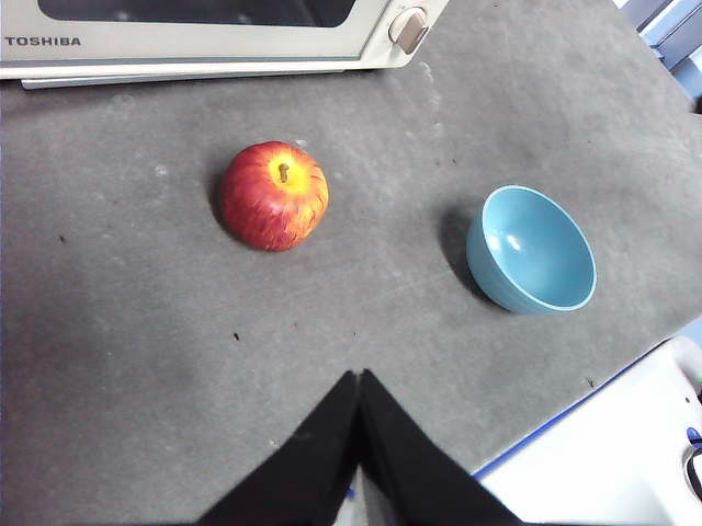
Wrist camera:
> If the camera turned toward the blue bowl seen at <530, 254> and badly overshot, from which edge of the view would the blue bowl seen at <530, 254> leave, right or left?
left
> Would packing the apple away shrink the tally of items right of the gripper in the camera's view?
no
